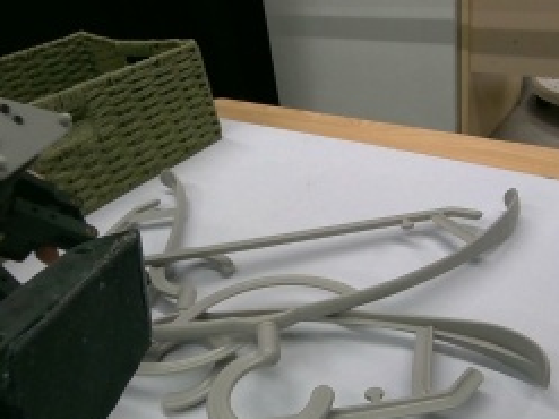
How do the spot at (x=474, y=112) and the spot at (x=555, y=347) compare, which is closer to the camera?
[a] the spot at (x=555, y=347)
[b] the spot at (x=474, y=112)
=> [a] the spot at (x=555, y=347)
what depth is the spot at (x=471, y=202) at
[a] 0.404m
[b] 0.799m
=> [a] 0.404m
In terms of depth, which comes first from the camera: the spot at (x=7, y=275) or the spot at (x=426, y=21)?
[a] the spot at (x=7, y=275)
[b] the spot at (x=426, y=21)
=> [a] the spot at (x=7, y=275)
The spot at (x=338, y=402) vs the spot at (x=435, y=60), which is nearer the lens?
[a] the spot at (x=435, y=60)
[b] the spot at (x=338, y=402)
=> [b] the spot at (x=338, y=402)
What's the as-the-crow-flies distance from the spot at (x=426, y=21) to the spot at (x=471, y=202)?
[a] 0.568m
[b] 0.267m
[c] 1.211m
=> [c] 1.211m
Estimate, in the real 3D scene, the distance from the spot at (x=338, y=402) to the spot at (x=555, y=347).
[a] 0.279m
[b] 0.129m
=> [b] 0.129m
